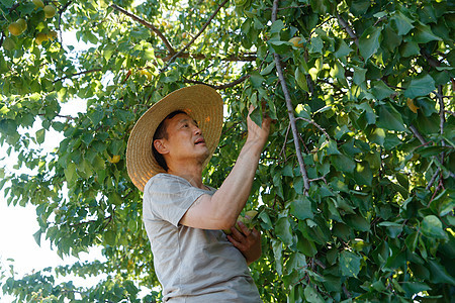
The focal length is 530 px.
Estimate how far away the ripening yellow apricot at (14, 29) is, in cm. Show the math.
Endpoints: (7, 28), (22, 28)
Physical size ≈ 7.6 cm
Apparent size = 22 - 7 = 15 px
Distance from the camera = focal length * physical size / apparent size = 530 * 7.6 / 15 = 268.5 cm
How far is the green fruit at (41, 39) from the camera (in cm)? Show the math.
Endpoints: (35, 42), (47, 35)
Physical size ≈ 8.1 cm
Apparent size = sqrt((47 - 35)^2 + (42 - 35)^2) = 14 px
Distance from the camera = focal length * physical size / apparent size = 530 * 8.1 / 14 = 306.6 cm
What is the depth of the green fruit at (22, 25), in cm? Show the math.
Endpoints: (19, 18), (25, 30)
Physical size ≈ 6.8 cm
Apparent size = sqrt((25 - 19)^2 + (30 - 18)^2) = 13 px
Distance from the camera = focal length * physical size / apparent size = 530 * 6.8 / 13 = 277.2 cm
